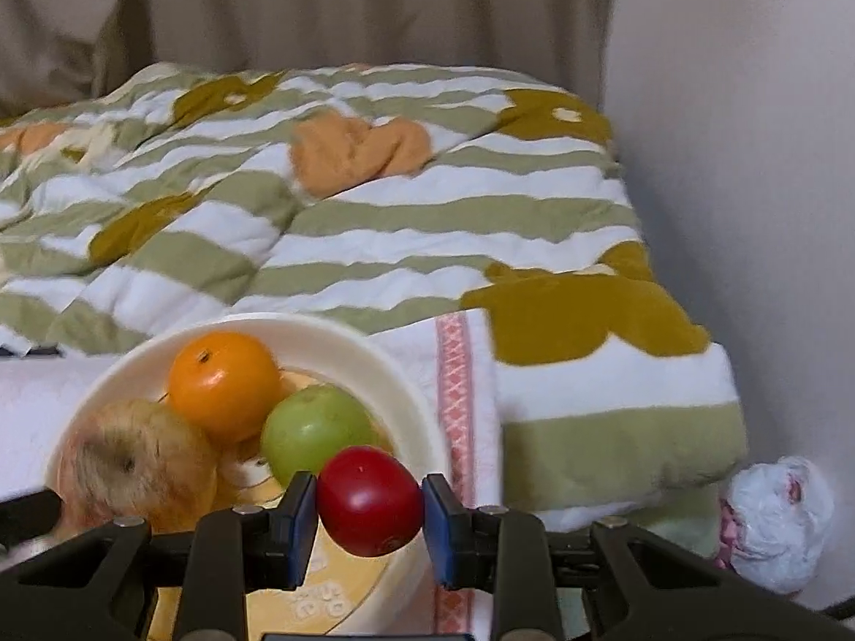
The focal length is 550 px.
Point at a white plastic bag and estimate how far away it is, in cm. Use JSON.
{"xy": [782, 506], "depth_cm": 46.4}
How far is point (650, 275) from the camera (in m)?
0.534
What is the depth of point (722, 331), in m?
0.693
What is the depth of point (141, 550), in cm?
8.4
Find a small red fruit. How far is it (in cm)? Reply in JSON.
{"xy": [367, 499], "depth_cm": 13.1}
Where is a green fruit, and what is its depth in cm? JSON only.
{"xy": [315, 423], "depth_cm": 23.1}
